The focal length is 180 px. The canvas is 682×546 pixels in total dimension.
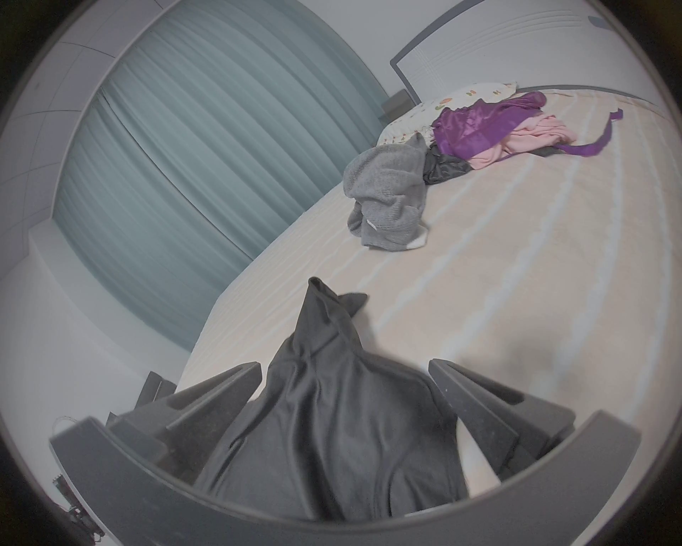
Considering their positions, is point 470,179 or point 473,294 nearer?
point 473,294

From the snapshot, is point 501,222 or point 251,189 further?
point 251,189

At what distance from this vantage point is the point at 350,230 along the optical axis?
0.394m

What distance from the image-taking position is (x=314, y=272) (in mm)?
394

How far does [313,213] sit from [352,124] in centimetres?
90.6

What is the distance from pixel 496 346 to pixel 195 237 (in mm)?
1770

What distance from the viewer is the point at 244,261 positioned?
1.447 metres

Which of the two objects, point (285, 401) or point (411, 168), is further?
point (411, 168)

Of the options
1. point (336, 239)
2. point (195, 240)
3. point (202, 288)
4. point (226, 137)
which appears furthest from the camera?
point (202, 288)

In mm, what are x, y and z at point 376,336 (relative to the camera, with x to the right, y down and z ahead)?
(38, 68, 190)

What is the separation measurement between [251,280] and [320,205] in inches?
19.06

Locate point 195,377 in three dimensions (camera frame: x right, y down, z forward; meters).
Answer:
(-0.507, 0.363, 0.483)

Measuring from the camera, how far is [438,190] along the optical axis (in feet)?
0.990

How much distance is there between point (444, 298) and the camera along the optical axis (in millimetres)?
168

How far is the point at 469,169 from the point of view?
27.4cm

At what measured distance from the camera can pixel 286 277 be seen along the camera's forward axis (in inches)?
19.21

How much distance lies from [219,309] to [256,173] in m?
0.962

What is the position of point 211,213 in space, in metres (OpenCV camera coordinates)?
(-0.994, -0.459, 1.206)

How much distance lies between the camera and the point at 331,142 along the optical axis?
117.4cm

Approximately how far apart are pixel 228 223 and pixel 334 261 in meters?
1.304

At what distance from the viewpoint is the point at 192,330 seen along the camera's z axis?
1656mm

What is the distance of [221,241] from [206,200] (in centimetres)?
34.0

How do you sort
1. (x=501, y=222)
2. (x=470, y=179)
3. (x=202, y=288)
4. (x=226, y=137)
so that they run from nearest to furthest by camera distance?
(x=501, y=222) < (x=470, y=179) < (x=226, y=137) < (x=202, y=288)
